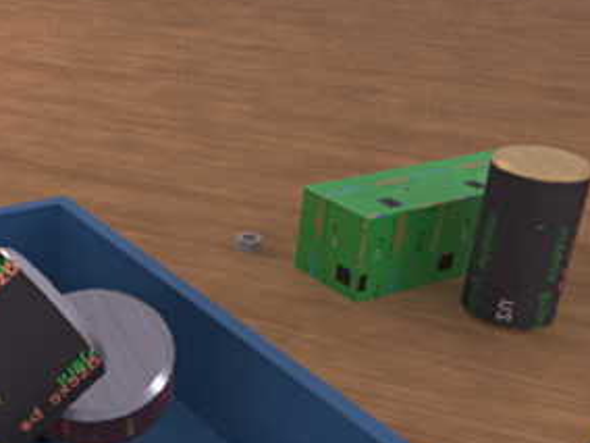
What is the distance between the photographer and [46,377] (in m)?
0.382

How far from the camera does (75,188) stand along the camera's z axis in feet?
3.014

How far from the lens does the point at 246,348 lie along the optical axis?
53.5 centimetres

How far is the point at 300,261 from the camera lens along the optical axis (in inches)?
31.54

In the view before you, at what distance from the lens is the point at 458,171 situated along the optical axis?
0.845 meters

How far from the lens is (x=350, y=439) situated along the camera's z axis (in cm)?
48.0
